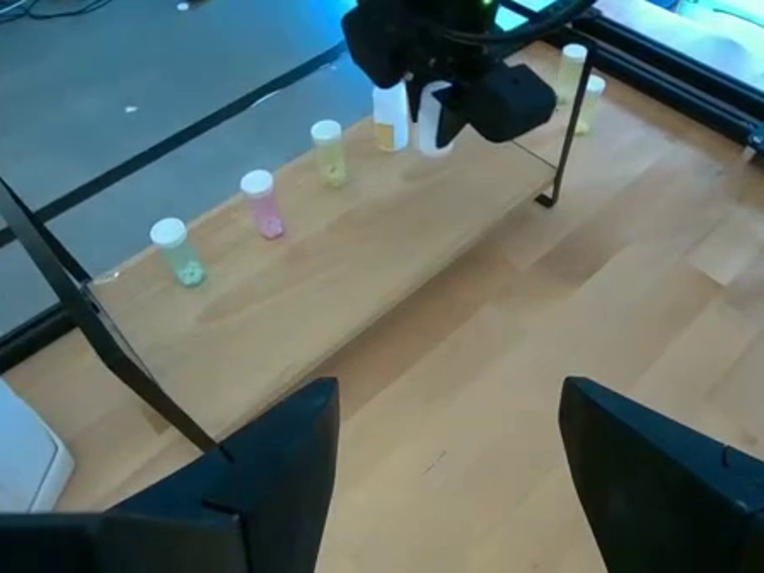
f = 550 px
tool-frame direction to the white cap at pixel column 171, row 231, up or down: down
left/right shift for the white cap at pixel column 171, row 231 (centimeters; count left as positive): 18.9
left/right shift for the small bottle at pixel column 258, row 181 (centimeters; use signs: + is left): 12.6
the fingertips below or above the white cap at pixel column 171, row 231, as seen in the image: below
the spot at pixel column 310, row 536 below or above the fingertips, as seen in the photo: below
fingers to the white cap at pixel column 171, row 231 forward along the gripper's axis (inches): 13.0
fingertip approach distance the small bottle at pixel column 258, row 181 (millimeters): 367
